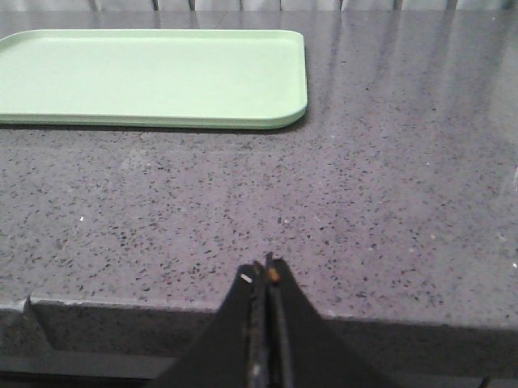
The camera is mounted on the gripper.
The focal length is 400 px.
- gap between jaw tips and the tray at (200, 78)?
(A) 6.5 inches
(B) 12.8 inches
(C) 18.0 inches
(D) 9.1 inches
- B
